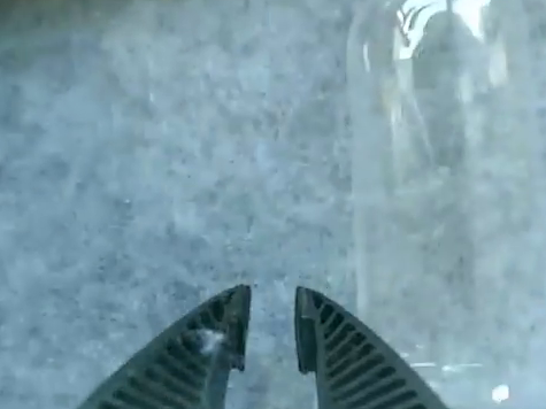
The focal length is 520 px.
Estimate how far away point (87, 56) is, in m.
0.145
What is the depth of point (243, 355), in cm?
11.3
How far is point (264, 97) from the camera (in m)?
0.143
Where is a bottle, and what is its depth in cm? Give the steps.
Position in the image: (454, 279)
Edge pixels: (353, 176), (540, 174)
Size in pixels = √((540 - 353)² + (176 - 174)²) = 187 px
Real size ≈ 5.0 cm
Depth = focal length × real size / size in pixels = 520 × 5.0 / 187 = 13.9 cm
